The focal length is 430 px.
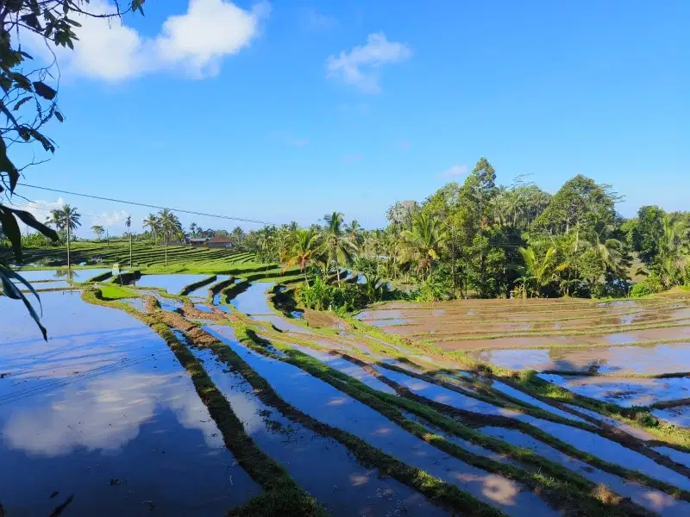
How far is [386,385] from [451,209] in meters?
21.6

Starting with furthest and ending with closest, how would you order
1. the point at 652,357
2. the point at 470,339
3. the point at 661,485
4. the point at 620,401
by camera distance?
the point at 470,339
the point at 652,357
the point at 620,401
the point at 661,485

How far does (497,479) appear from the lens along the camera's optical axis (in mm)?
6531

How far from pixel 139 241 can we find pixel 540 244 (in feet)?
232

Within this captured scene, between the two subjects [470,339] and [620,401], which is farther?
[470,339]

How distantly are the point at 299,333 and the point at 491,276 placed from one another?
16055mm

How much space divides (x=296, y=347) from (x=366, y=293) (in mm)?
13692

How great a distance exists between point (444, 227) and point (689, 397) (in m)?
19.4

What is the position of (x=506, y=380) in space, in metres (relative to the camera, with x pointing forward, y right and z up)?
(11.63, 4.36, -3.29)

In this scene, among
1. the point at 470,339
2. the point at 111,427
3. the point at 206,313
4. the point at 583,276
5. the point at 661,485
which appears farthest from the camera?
the point at 583,276

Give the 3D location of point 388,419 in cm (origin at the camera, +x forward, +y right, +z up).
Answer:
(889, 90, -331)

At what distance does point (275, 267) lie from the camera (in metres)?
45.9

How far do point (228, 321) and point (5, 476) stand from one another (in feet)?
41.5

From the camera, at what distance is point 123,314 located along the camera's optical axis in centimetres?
1989

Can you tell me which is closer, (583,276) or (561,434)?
(561,434)

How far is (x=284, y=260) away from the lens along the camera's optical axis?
32.2 meters

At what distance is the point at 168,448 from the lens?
291 inches

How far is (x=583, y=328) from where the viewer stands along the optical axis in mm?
18109

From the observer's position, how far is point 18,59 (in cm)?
312

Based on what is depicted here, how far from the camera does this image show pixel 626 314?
21.3 meters

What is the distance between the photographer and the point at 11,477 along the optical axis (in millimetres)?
6371

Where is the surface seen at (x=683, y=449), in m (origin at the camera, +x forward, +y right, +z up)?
(7.71, 6.05, -3.42)

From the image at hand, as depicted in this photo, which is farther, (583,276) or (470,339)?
(583,276)
